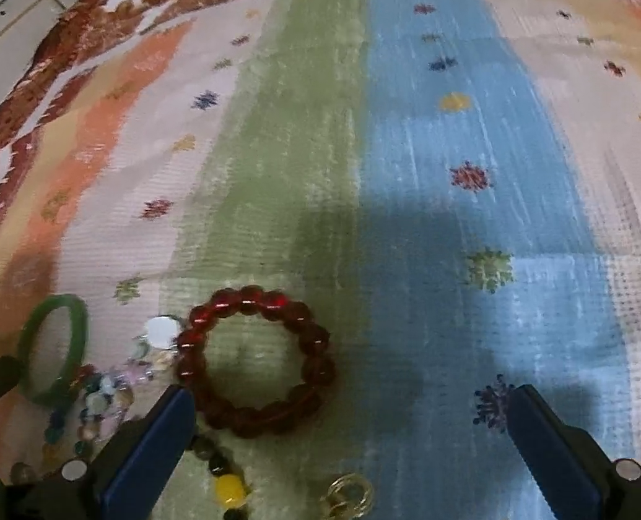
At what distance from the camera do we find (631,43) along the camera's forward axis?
229mm

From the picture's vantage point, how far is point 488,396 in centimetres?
13.1

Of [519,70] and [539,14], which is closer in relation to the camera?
[519,70]

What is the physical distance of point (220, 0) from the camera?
446mm

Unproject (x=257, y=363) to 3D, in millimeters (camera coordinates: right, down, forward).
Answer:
(-28, 45, 161)

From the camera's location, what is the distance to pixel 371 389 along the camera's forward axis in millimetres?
144

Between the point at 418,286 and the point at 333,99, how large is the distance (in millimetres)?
154

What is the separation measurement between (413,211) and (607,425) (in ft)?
0.441

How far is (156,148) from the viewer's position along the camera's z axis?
10.73 inches

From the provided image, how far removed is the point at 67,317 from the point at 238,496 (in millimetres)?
163

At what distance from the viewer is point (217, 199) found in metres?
0.222

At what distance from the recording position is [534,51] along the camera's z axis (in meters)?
0.237

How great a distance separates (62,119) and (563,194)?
52.9cm

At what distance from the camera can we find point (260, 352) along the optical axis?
0.164m

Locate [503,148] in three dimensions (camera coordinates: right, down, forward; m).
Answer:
(0.102, -0.065, 0.190)

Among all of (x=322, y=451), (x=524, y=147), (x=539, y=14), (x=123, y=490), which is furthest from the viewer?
(x=539, y=14)

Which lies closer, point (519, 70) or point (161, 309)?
point (161, 309)
